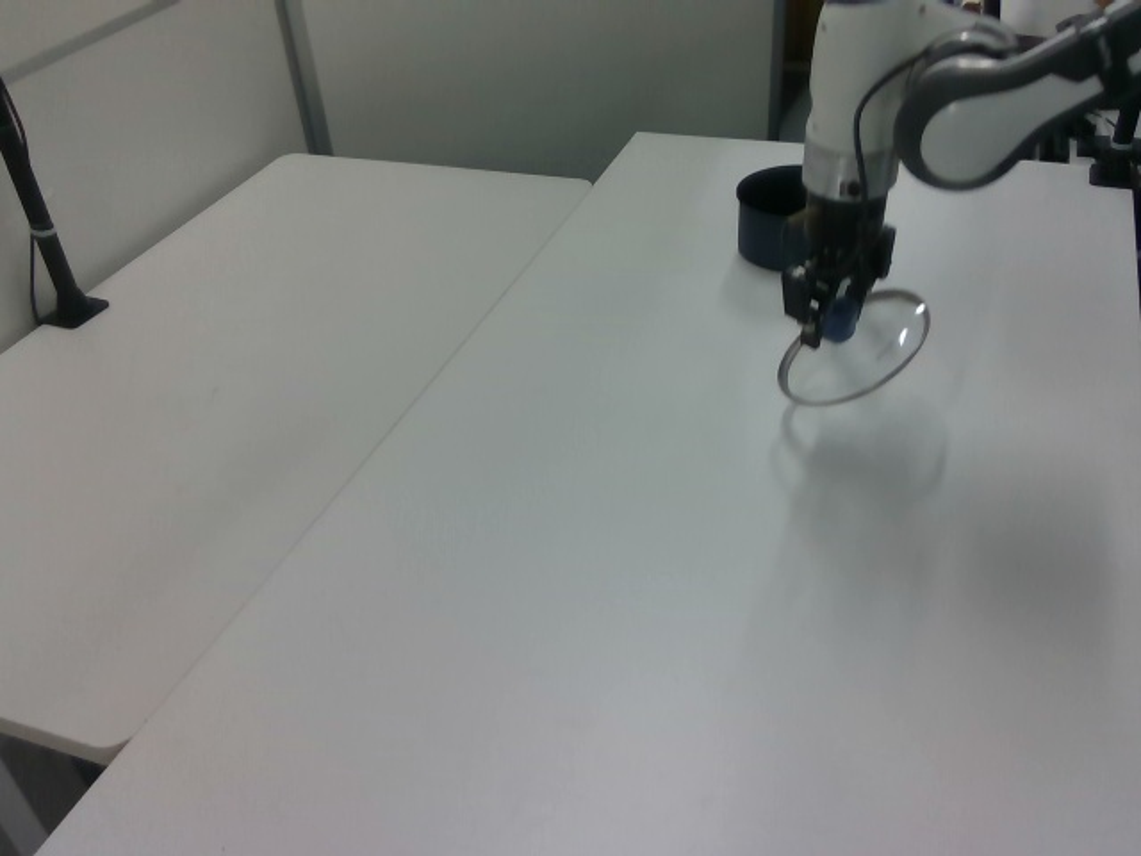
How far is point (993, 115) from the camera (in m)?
0.830
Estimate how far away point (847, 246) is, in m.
1.033
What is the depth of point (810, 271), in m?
1.056
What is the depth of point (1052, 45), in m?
0.809
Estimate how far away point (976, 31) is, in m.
0.899
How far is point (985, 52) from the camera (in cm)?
86.7
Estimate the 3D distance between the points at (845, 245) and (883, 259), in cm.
10.2
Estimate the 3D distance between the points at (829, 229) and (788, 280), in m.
0.063
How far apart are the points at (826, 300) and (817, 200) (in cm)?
10.6
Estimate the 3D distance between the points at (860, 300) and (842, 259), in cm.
8.3
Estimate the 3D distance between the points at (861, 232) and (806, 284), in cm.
7.0
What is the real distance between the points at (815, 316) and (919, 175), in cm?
21.9
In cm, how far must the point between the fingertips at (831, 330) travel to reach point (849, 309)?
3.1
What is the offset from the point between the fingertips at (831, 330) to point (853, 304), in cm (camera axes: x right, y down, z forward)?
2.2, -2.8, -0.3
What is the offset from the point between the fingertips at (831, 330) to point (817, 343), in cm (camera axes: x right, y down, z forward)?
-2.1, 1.5, -2.6
